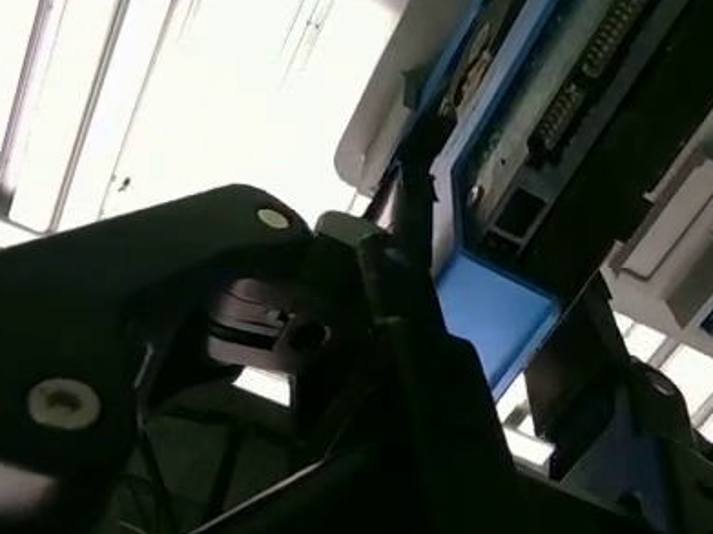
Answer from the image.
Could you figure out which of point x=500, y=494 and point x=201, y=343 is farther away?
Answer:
point x=201, y=343
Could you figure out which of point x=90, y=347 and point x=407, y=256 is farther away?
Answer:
point x=407, y=256
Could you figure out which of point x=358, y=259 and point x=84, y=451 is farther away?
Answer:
point x=358, y=259
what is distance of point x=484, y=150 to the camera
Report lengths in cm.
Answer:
13.7
